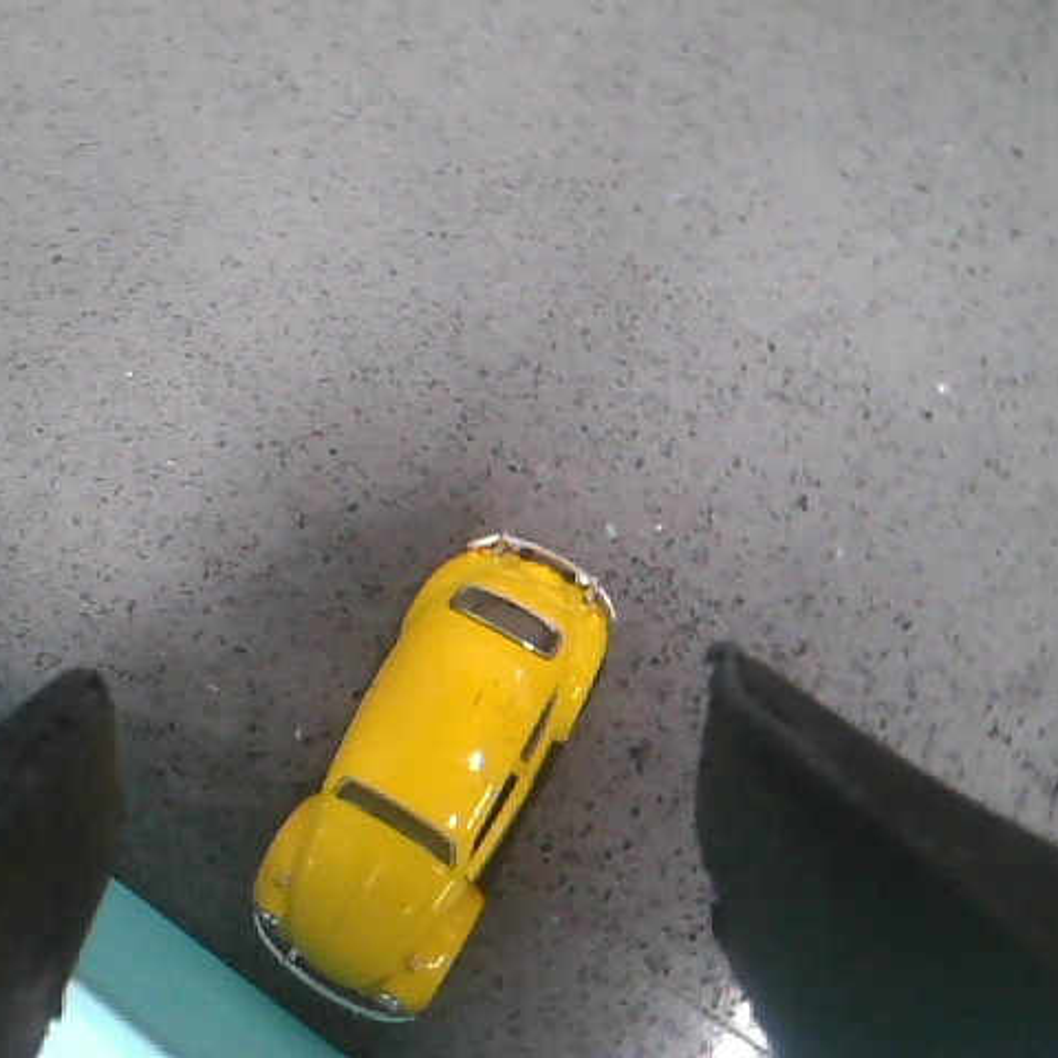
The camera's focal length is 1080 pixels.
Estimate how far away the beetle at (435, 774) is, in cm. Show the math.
Actual size ≈ 4.1 cm
Endpoints: (350, 728), (517, 818)
Size in the image = √((517 - 350)² + (818 - 728)²) = 190 px
Depth = focal length × actual size / size in the image = 1080 × 4.1 / 190 = 23.3 cm
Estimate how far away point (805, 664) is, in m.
0.264
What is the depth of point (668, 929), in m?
0.248
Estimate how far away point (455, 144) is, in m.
0.323
